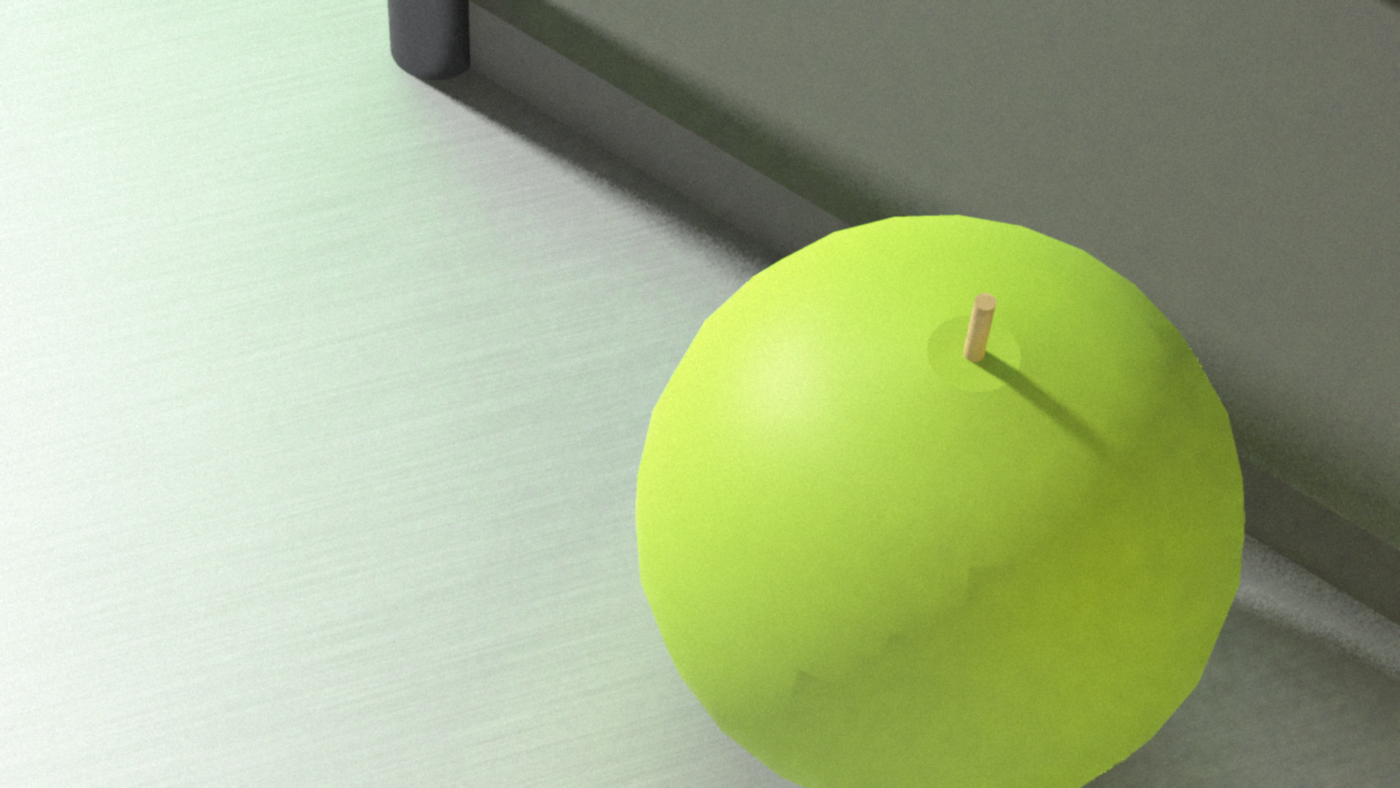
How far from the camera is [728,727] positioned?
0.34m

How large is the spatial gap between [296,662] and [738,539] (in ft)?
0.27

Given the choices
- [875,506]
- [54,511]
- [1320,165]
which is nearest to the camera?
[875,506]

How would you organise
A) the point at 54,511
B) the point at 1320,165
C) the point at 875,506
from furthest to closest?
the point at 1320,165 > the point at 54,511 > the point at 875,506

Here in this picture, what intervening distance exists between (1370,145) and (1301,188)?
0.01m

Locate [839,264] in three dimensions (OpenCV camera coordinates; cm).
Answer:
(1.7, -1.6, 33.7)

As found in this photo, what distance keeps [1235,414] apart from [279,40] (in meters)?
0.16

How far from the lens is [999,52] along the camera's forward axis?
426 mm

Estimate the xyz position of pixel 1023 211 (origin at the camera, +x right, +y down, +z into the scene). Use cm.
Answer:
(4.8, -2.7, 40.8)

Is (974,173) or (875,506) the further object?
(974,173)

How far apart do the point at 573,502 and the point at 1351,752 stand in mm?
114

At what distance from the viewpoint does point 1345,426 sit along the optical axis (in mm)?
389

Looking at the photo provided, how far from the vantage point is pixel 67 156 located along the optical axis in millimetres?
425

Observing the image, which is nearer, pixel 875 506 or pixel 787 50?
pixel 875 506

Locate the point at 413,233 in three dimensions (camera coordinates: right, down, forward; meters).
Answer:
(-0.044, -0.025, 0.420)

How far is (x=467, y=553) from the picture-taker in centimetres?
38.8

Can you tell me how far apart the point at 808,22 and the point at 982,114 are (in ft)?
0.10

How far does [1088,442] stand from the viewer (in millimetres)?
320

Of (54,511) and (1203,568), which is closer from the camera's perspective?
(1203,568)

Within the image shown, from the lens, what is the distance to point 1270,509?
38.9 cm

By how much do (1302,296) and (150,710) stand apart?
175 mm

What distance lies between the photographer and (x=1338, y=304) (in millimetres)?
401

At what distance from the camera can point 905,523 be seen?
31.6 cm
